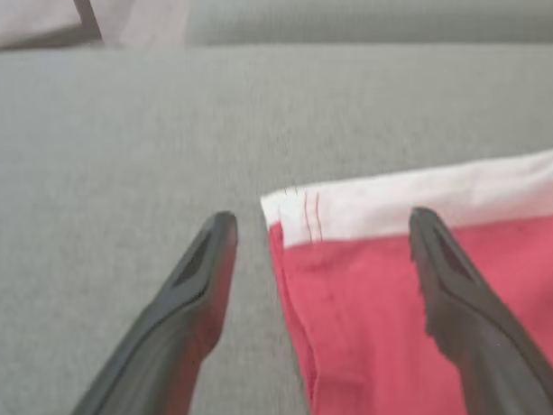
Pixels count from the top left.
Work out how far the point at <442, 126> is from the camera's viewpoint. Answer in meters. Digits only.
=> 0.262
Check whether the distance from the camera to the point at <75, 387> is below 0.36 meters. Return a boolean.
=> true
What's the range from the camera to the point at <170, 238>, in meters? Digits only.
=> 0.211
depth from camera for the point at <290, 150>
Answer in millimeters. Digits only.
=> 250
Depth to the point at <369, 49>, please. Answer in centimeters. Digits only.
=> 35.0
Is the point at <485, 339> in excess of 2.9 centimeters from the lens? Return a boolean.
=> true
